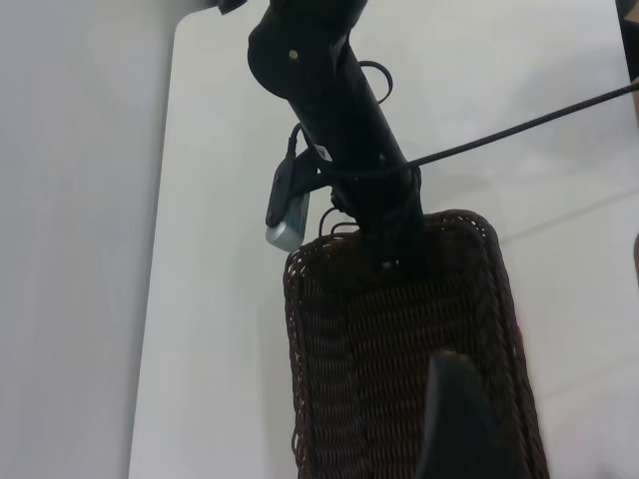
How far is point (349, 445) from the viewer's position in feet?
1.967

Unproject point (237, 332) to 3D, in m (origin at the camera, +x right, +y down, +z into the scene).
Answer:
(-0.109, 0.105, 0.745)

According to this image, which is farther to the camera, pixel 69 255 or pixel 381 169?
pixel 69 255

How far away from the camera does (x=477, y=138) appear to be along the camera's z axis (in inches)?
27.71

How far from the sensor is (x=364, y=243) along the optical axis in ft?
1.950

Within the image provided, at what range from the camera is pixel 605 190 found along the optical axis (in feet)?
2.066

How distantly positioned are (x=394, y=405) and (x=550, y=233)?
0.785 ft

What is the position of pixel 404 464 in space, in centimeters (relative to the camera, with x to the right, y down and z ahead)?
(7.5, 21.0, 59.2)

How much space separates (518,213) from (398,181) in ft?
0.657

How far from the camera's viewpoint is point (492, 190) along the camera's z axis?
0.677 metres

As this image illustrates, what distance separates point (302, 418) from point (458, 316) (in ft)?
0.621

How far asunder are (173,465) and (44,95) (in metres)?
0.444

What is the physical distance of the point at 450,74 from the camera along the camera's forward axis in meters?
0.747

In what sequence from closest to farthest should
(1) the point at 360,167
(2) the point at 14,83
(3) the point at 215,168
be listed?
(1) the point at 360,167 → (2) the point at 14,83 → (3) the point at 215,168

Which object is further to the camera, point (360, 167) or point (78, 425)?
point (78, 425)

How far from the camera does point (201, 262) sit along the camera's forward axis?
0.791 meters

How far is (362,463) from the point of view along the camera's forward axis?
60.2 cm

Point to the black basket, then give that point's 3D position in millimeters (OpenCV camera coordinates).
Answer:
[388, 370], at (64, 127, 628)
